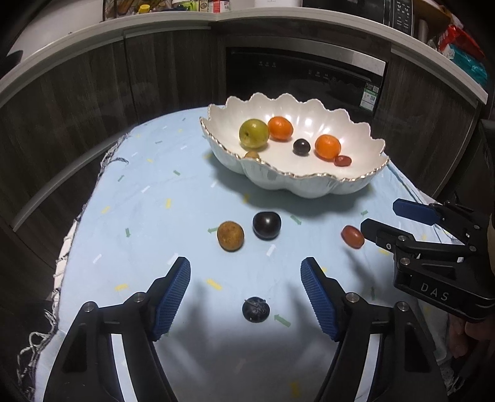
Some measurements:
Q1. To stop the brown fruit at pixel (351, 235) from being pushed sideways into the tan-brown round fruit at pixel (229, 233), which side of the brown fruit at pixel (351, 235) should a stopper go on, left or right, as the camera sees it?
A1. left

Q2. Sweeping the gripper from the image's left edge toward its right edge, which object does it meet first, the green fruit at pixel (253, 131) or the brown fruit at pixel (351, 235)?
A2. the green fruit

